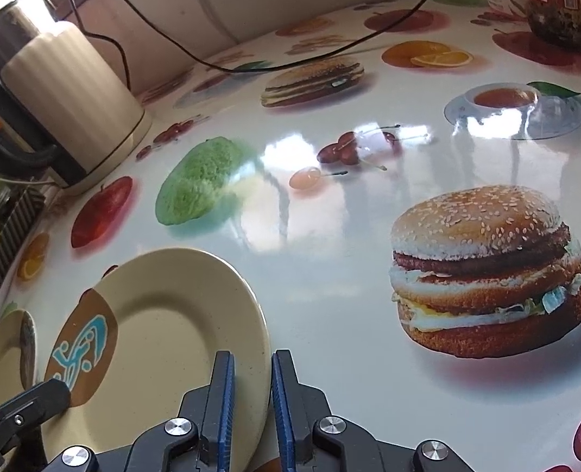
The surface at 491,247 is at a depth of 128 mm.
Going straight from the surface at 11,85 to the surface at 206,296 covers 300 mm.
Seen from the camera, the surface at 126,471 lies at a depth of 51 mm.
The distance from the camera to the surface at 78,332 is 164 mm.
